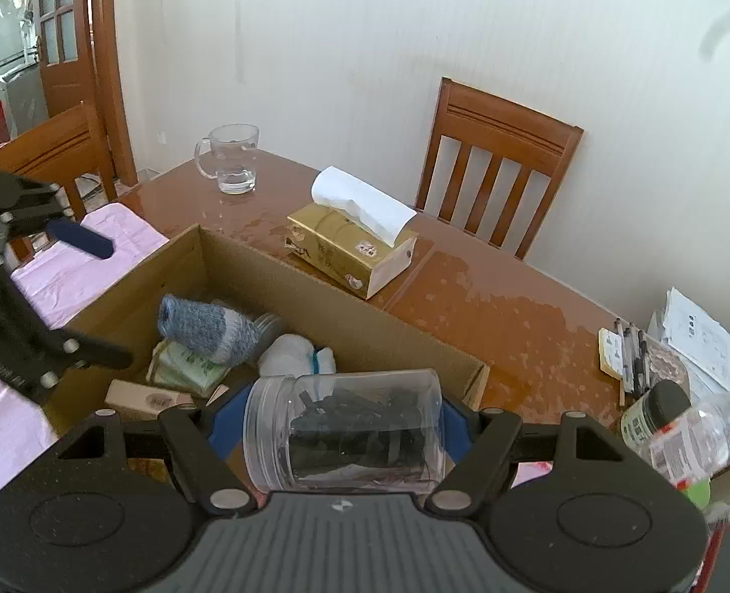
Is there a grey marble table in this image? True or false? false
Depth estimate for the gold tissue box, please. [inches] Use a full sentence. The depth of the gold tissue box is 16.2 inches.
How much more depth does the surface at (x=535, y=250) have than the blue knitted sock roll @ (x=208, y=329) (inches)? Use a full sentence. From the camera, the surface at (x=535, y=250) is more distant than the blue knitted sock roll @ (x=208, y=329) by 30.3 inches.
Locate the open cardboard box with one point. (x=264, y=271)
